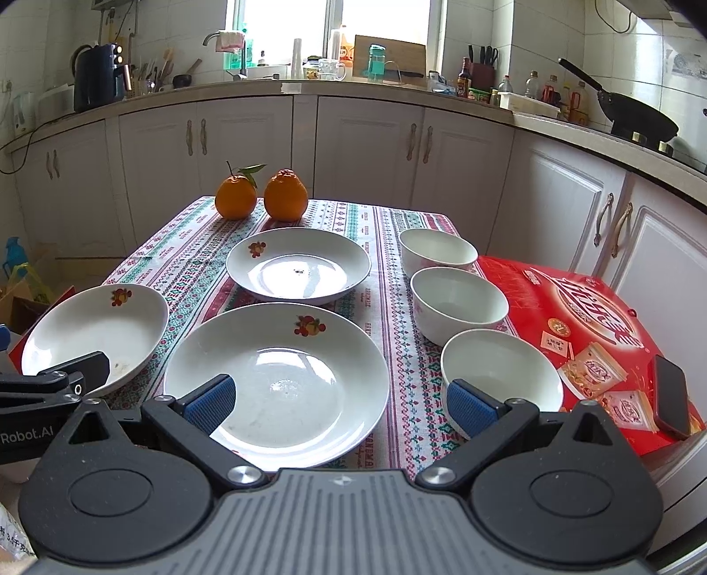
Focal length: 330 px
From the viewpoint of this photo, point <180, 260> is 17.3 inches away.
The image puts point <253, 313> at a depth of 12.3 inches.
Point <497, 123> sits 39.3 inches from the camera.
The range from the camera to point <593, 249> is 25.8 inches.
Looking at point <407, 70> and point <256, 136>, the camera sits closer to point <256, 136>.
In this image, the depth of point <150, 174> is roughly 43.6 inches.
